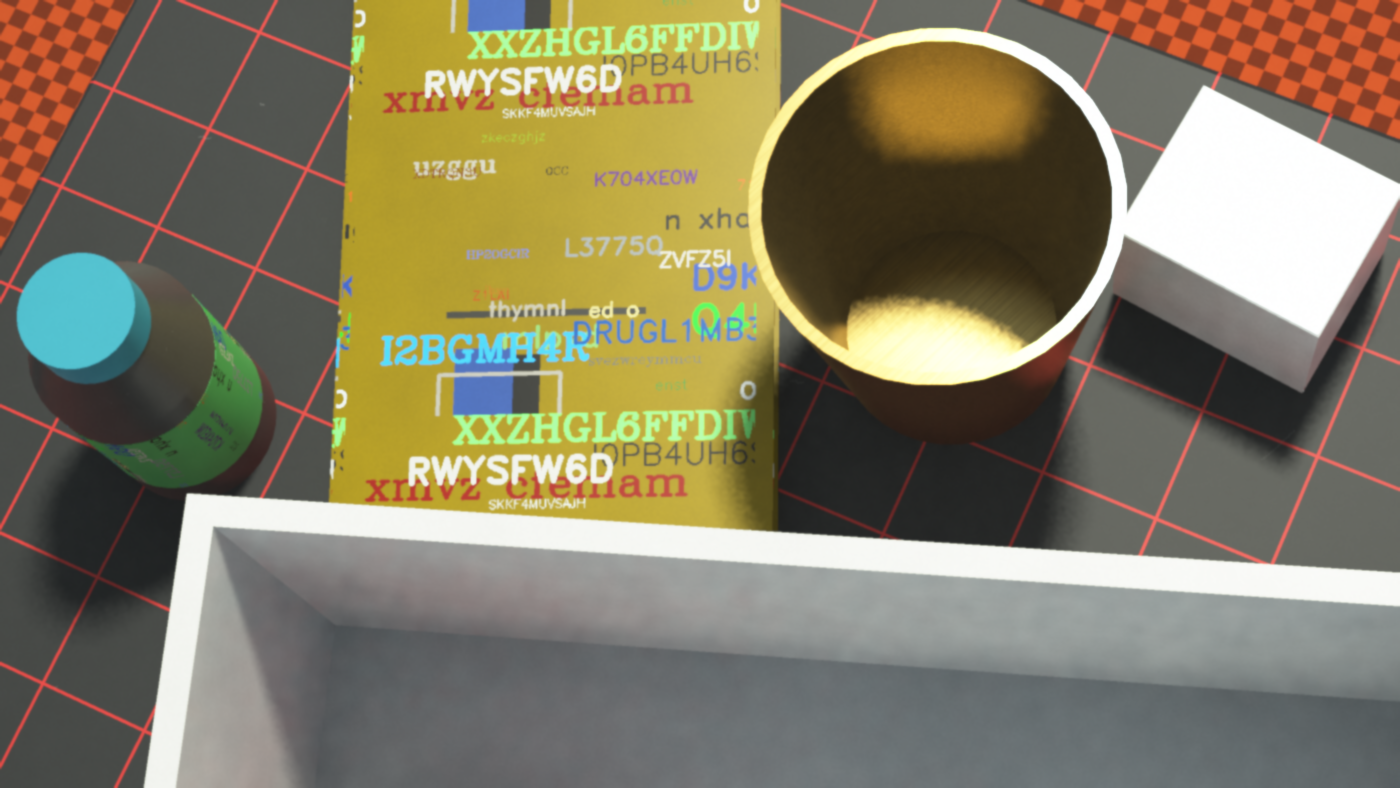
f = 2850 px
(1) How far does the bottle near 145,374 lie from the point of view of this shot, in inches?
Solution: 28.1 inches
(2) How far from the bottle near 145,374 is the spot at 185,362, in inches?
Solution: 0.5 inches
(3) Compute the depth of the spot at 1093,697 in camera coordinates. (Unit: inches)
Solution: 29.2 inches
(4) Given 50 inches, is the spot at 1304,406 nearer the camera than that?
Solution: yes
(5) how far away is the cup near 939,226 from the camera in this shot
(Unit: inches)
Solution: 30.6 inches
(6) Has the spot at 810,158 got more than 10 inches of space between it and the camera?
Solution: yes
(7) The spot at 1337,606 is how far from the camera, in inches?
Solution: 24.8 inches
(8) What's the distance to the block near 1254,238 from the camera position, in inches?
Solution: 28.3 inches
